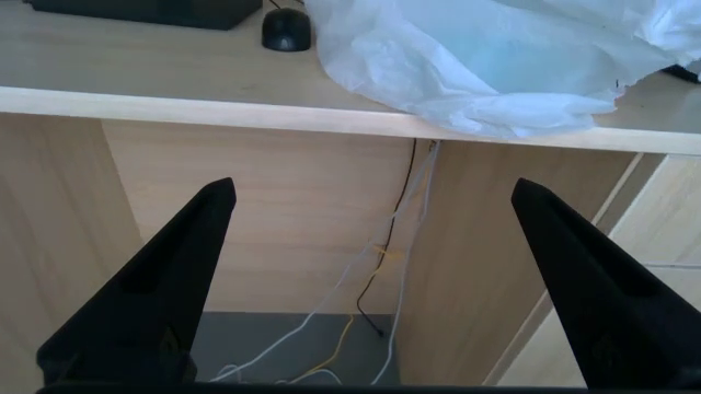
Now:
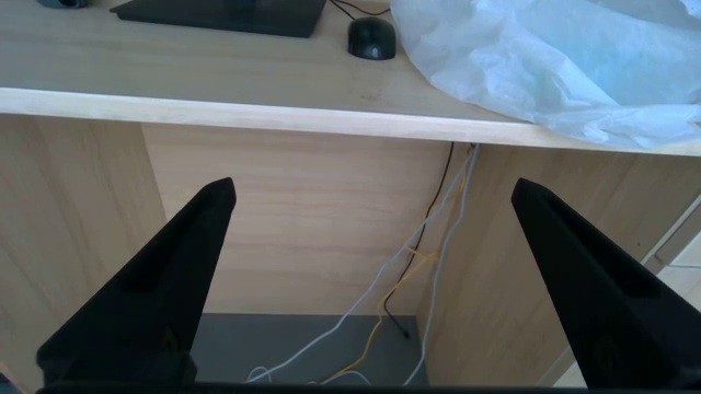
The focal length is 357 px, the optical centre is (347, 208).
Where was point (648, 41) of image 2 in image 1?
[514, 26]
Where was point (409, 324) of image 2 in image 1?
[383, 323]
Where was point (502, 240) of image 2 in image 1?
[458, 238]
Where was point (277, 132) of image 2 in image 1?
[237, 129]
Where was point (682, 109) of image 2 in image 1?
[552, 98]
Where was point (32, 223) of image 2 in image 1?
out of view
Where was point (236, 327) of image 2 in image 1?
[208, 324]
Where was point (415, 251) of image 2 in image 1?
[383, 249]
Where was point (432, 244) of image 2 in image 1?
[401, 242]
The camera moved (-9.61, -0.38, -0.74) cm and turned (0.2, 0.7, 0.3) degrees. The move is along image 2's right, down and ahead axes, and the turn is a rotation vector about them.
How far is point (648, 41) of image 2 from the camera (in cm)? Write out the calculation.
Match in image 1: (514, 26)
Lens distortion: too large to triangulate
Estimated depth ≈ 22.8 cm
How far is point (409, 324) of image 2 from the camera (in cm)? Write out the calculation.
Match in image 1: (383, 323)
Lens distortion: small
Corrected for the turn = (383, 323) rotated by (-0.2, -0.7, -0.3) degrees = (379, 324)
Parallax in x = 379 − 409 = -30 px
Pixels from centre = 379 − 347 = 32 px
Depth = (focal length × move right − pixels from centre × move ahead) / parallax = (357 × (-9.61) − 32 × (-0.74)) / (-30) = (-3430.77 − (-23.68)) / (-30) = -3407.09 / (-30) = 113.6 cm
